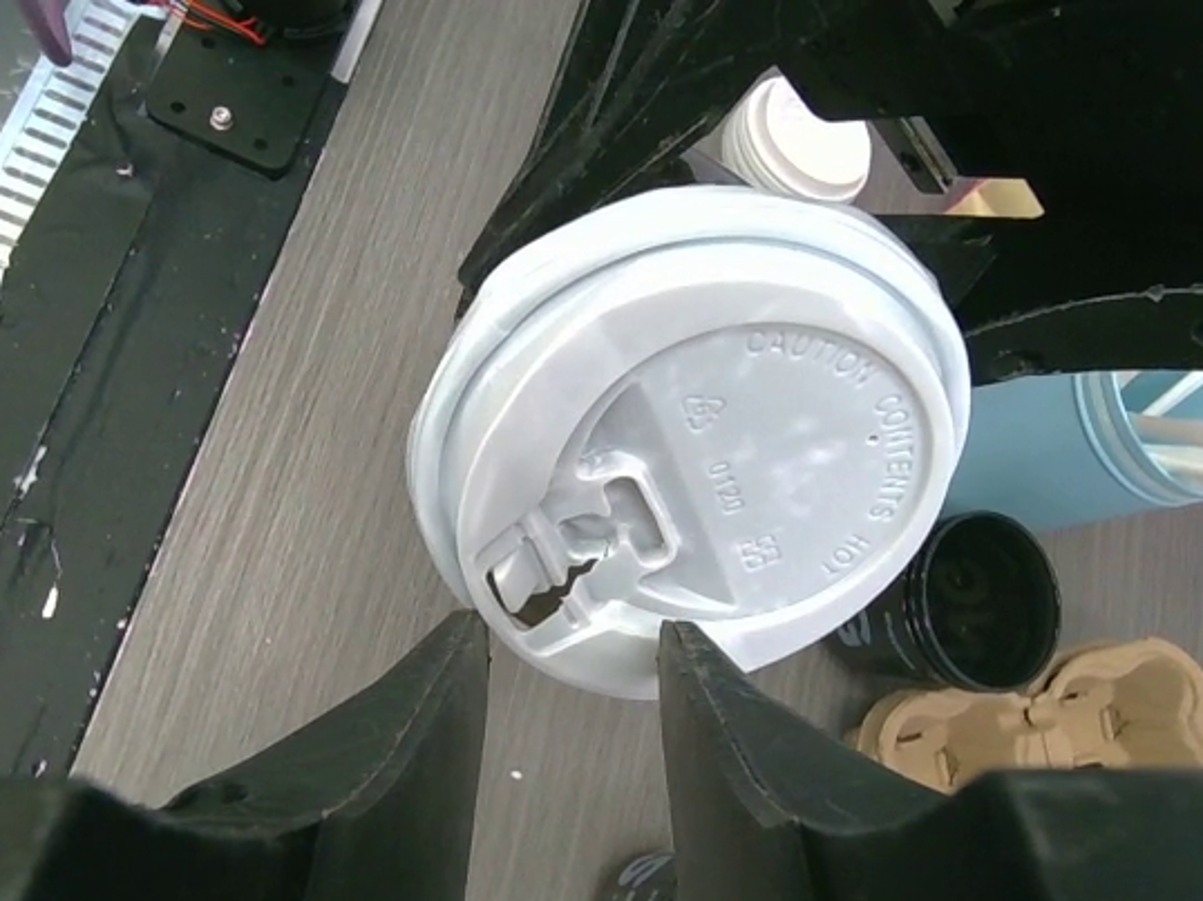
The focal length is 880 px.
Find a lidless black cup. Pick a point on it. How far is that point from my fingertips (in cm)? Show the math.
Where the fingertips would meet: at (568, 641), depth ≈ 14.9 cm
Lidless black cup: at (971, 615), depth ≈ 47.8 cm
Forward = object depth - fingertip depth = 47.8 - 14.9 = 32.9 cm
Right of the fingertips ≈ 21.5 cm
Down from the fingertips ≈ 2.6 cm
Straight-line distance = √(forward² + right² + down²) = √(32.9² + 21.5² + 2.6²) = 39.4 cm
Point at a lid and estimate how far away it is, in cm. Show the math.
Position in the image: (687, 419)
Opposite edges: (437, 560), (945, 306)
Span in pixels = √((945 - 437)² + (560 - 306)²) = 568 px
True span ≈ 8.6 cm
Depth = focal length × true span / span in pixels = 880 × 8.6 / 568 = 13.3 cm
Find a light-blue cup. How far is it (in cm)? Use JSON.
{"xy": [1056, 457], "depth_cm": 44.4}
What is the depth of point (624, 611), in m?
0.15
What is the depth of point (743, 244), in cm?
11.9
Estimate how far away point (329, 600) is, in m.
0.41
